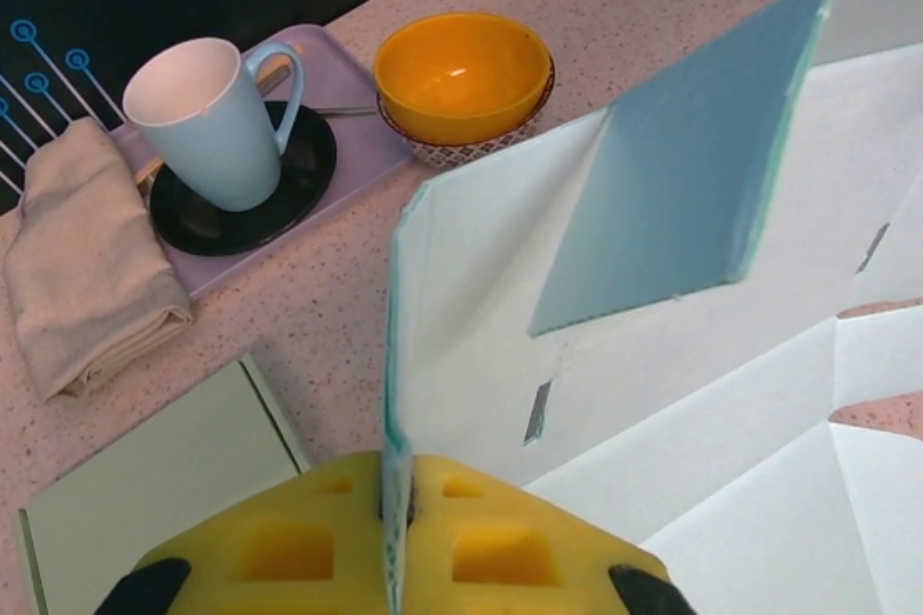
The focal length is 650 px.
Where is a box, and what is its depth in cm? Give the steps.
Position in the image: (220, 445)
Edges: (28, 590), (277, 402)
Size in pixels = sqrt((277 - 28)**2 + (590 - 402)**2) = 312 px
Real size ~ 15.3 cm
Depth = focal length * real size / size in pixels = 650 * 15.3 / 312 = 31.9 cm
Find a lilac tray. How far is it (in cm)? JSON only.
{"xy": [374, 150], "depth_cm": 49.0}
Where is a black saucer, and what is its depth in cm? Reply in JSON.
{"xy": [187, 222], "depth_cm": 47.4}
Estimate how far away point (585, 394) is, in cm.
14.7
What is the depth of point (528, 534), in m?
0.069
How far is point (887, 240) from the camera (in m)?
0.198
